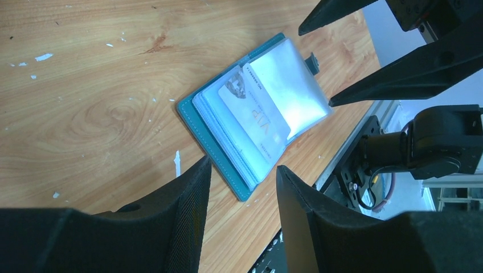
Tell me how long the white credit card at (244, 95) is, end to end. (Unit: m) 0.088 m
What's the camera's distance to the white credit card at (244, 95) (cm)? 22.2 cm
